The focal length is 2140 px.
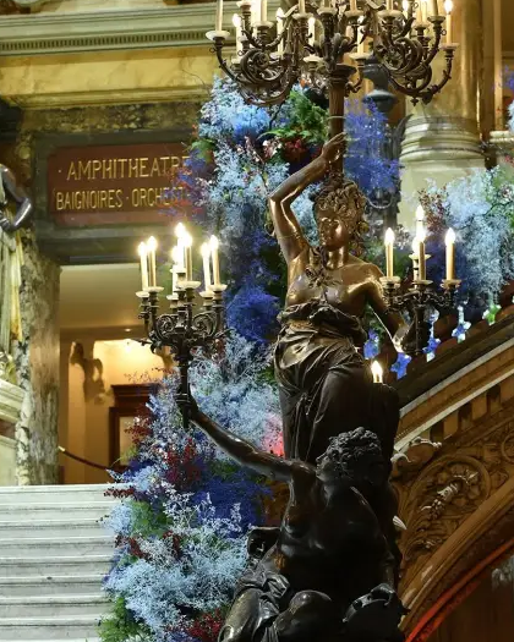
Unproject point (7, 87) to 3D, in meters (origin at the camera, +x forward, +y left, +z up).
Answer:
(19.05, 2.22, 2.08)

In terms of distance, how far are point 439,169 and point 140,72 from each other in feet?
10.3

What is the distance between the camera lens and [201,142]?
14745 mm

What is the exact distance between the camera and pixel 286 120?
567 inches

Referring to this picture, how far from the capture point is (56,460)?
19566mm

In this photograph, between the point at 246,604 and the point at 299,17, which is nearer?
the point at 246,604

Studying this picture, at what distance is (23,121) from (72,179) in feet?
2.30

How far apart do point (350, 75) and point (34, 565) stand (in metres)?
4.95

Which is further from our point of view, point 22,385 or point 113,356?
point 113,356

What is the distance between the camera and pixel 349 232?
10.6 m

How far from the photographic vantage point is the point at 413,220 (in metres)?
16.3

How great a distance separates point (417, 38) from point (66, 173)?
8.38 metres

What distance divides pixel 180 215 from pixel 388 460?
5586 mm

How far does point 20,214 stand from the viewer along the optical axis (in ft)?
60.2

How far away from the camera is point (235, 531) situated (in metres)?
12.6

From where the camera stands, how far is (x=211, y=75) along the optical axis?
18510mm

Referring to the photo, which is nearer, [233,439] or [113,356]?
[233,439]

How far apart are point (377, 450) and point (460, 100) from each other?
29.2ft

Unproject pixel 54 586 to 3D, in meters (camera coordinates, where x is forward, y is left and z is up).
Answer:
(13.98, 1.32, -1.73)

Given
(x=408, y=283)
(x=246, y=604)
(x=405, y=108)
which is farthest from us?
(x=405, y=108)

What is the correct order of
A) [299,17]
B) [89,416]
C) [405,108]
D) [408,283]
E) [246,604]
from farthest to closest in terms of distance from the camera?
[89,416]
[405,108]
[408,283]
[299,17]
[246,604]

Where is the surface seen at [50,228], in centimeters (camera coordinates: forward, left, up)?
(1920, 185, 83)

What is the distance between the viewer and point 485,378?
1299cm
